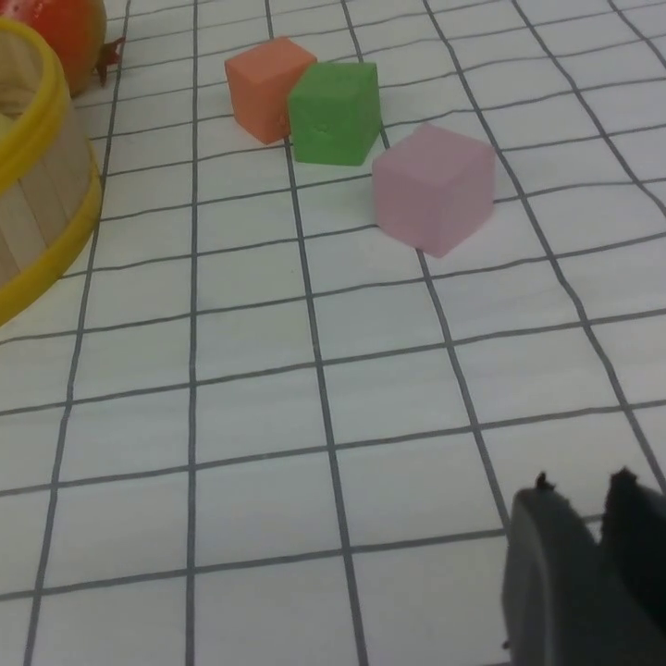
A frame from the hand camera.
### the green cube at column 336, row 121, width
About 1.7 in

